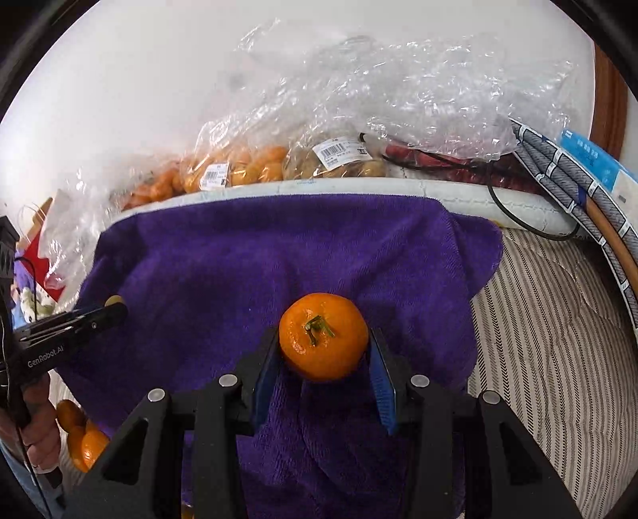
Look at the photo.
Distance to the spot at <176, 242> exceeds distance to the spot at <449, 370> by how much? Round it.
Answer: 5 inches
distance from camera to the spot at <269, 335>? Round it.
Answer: 4 inches
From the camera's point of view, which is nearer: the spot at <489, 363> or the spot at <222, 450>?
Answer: The spot at <222, 450>
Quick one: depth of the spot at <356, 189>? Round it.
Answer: 7 inches
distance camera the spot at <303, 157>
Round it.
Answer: 9 inches
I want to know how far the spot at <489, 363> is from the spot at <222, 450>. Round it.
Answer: 6 inches
